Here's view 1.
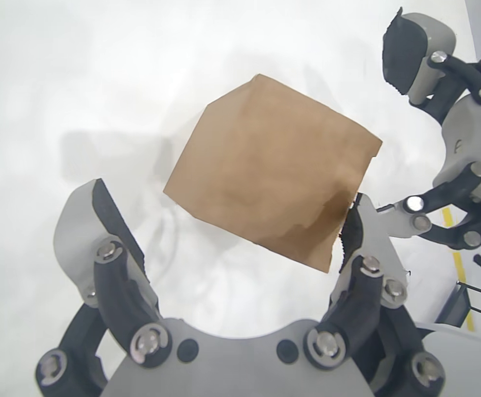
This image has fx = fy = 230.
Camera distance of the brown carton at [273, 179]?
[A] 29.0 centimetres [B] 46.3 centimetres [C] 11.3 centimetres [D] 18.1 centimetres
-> C
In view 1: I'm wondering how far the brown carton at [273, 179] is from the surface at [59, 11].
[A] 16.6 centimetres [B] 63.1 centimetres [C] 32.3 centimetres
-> A
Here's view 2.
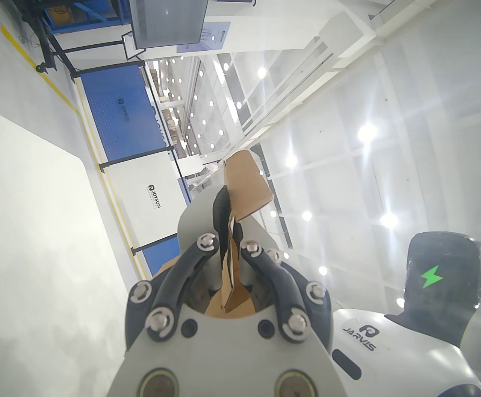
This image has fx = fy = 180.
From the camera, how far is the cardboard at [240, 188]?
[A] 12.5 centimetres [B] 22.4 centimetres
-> A
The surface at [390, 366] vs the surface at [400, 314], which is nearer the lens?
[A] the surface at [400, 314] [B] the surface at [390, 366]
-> B
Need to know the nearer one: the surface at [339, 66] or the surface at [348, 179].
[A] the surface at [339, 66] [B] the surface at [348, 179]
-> A
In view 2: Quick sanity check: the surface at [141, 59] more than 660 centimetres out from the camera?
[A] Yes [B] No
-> B
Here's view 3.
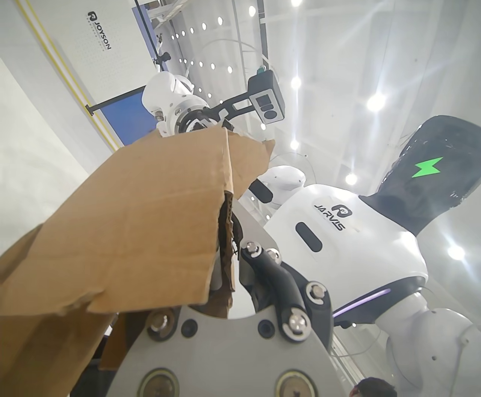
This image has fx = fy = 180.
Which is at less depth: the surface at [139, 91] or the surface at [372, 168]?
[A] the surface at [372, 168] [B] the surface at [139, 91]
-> B
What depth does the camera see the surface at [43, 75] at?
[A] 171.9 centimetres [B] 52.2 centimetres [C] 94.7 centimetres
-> A
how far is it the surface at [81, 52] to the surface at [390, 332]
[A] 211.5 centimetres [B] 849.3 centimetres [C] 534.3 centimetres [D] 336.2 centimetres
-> D
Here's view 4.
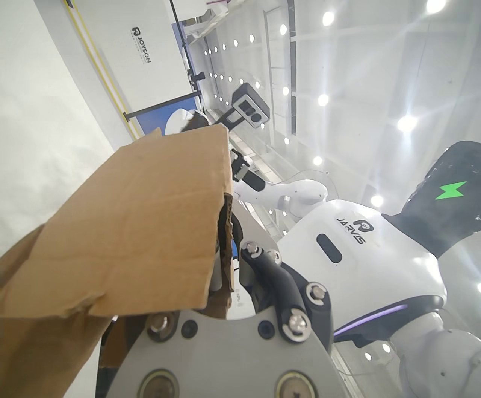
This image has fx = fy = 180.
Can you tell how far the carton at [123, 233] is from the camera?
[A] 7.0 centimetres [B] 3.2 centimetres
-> A
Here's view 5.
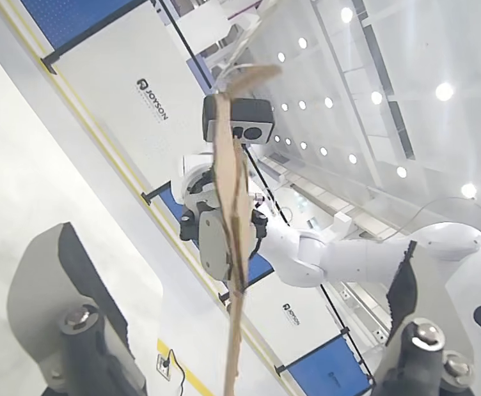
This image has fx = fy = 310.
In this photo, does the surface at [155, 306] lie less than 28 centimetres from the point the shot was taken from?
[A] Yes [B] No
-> B
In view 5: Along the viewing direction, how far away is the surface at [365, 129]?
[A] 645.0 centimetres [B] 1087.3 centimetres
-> A
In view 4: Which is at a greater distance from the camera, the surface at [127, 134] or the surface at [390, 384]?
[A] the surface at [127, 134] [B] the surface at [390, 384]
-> B
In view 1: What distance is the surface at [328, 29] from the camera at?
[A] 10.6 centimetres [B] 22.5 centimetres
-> B
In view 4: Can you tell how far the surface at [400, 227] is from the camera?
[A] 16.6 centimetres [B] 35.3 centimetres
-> B
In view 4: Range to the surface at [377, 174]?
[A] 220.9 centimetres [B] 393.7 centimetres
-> B
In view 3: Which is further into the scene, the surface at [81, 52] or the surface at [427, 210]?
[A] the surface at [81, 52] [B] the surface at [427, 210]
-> A
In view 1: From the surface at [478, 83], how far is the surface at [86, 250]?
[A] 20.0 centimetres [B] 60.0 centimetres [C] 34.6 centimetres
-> A
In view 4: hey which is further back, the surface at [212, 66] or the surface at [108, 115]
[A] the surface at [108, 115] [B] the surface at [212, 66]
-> B
